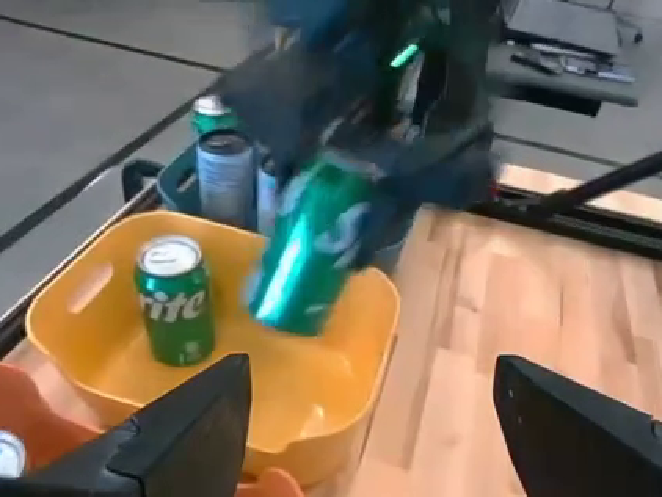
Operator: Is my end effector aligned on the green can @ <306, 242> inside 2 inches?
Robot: yep
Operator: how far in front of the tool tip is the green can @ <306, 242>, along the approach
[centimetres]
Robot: 19.4 centimetres
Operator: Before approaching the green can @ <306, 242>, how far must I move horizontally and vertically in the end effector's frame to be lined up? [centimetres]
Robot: 2.4 centimetres to the left, 2.2 centimetres down
